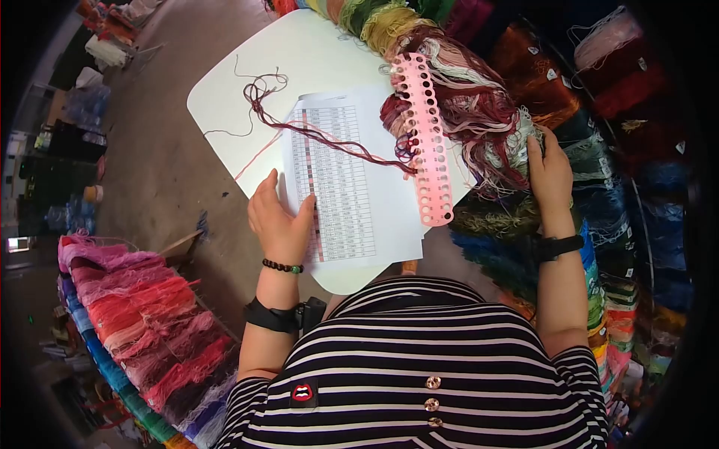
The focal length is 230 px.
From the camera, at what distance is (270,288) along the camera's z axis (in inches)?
11.91

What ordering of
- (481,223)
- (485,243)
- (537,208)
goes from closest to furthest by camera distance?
1. (537,208)
2. (481,223)
3. (485,243)

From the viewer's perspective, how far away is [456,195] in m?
0.38

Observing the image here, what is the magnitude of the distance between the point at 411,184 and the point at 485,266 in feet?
1.94

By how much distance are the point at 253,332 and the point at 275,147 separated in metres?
0.31

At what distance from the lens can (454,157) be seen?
369 millimetres

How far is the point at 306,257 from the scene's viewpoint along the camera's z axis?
1.238ft

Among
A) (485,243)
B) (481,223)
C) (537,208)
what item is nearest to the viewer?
(537,208)

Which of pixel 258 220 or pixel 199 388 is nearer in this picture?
pixel 258 220

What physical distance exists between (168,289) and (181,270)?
786 millimetres

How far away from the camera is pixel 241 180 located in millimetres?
376

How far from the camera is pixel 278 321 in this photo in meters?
0.30

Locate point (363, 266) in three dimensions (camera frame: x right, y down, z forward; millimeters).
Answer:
(19, 65, 376)

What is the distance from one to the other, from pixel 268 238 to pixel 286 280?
6.7cm

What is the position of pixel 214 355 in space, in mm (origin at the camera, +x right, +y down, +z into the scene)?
(-586, 549, 741)

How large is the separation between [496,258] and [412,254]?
39.8 centimetres

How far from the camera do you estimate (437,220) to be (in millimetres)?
362

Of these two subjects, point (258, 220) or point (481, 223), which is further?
point (481, 223)

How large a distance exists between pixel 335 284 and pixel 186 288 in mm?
963

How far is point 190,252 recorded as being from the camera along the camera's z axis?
1.36 metres

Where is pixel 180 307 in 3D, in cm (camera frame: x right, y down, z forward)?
(-76.6, 36.1, 77.2)

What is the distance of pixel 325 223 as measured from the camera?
0.37 meters

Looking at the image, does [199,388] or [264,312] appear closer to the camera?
[264,312]
